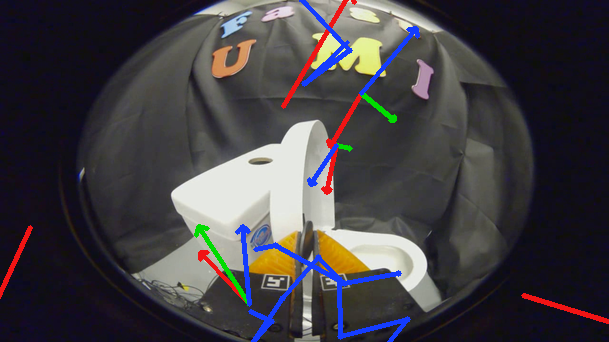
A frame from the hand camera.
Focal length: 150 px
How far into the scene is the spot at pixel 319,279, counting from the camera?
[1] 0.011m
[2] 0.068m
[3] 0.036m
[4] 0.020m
[2]
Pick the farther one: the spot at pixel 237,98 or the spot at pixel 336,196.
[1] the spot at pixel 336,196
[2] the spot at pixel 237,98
[1]
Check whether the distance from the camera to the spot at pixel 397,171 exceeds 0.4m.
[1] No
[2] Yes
[2]
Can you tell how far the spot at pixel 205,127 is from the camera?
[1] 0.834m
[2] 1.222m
[1]
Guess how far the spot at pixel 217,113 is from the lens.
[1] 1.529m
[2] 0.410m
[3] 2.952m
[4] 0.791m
[4]
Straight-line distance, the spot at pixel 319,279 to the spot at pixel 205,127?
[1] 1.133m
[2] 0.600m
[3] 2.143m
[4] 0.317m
[1]
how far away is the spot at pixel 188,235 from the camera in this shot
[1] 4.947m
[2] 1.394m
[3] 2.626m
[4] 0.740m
[4]
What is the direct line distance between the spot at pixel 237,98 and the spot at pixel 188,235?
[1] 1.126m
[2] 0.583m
[1]
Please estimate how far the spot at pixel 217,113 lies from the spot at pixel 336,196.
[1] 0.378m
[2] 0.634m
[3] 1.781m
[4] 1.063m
[4]
